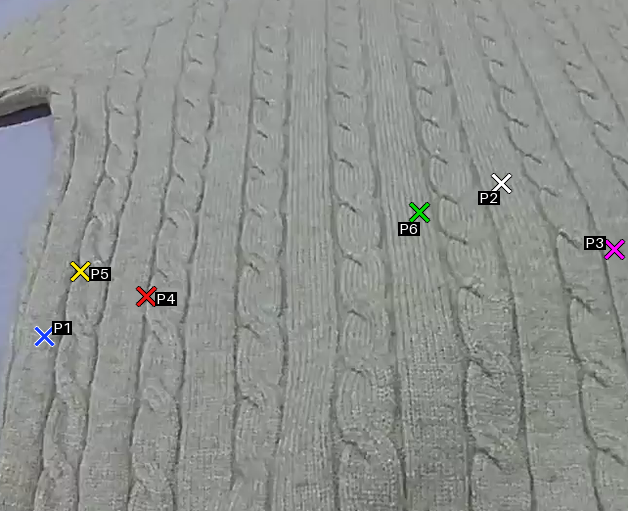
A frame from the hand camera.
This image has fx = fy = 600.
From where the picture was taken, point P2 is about 147 mm away.
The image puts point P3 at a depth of 128 mm.
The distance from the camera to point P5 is 154 mm.
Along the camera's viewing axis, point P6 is 144 mm out.
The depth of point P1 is 143 mm.
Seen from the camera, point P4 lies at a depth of 144 mm.
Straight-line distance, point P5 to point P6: 90 mm.
